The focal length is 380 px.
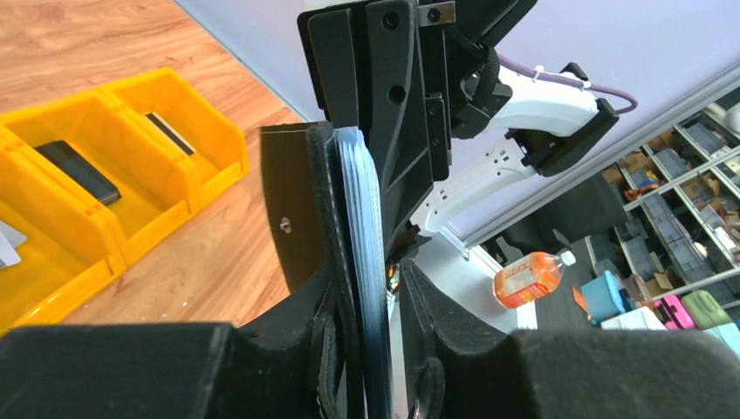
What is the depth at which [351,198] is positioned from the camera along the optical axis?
92 mm

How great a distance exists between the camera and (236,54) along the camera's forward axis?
0.864 m

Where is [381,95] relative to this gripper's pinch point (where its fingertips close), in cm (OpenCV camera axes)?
(0.3, -7.3, 2.6)

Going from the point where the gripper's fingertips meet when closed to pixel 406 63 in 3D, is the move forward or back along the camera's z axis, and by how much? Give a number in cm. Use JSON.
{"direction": "forward", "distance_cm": 2.2}

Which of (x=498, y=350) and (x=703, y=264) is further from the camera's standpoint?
(x=703, y=264)

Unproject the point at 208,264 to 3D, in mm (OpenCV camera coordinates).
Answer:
(-223, 67, 500)

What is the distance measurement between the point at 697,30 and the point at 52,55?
1.009 m

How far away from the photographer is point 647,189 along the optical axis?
15.774 feet

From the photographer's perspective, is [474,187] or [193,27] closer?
[474,187]

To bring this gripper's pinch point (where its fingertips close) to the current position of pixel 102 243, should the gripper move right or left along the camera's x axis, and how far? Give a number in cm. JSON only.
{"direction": "left", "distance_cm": 27.3}

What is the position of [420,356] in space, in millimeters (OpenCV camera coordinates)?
(9, 29, 76)

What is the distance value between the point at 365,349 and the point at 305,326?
0.031 m

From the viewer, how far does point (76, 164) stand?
43.1 centimetres

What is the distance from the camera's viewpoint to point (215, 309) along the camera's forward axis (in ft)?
1.554

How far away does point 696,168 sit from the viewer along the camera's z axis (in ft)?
14.338

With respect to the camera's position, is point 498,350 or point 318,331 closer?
point 498,350

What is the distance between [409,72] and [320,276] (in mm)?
109

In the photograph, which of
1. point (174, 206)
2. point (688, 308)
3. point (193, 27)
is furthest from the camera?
point (688, 308)

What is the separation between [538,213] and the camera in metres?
2.546

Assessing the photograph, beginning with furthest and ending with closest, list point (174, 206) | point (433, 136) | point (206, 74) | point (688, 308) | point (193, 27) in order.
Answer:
point (688, 308), point (193, 27), point (206, 74), point (174, 206), point (433, 136)

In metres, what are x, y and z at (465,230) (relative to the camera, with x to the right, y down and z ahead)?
(0.230, 0.043, 0.977)

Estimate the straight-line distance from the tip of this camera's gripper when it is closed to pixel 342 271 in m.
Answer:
0.054

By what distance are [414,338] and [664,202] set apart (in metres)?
5.623

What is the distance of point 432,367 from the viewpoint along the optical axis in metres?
0.061

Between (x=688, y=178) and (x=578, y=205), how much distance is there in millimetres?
3125

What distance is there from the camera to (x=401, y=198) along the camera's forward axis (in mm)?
206

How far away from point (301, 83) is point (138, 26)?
329 millimetres
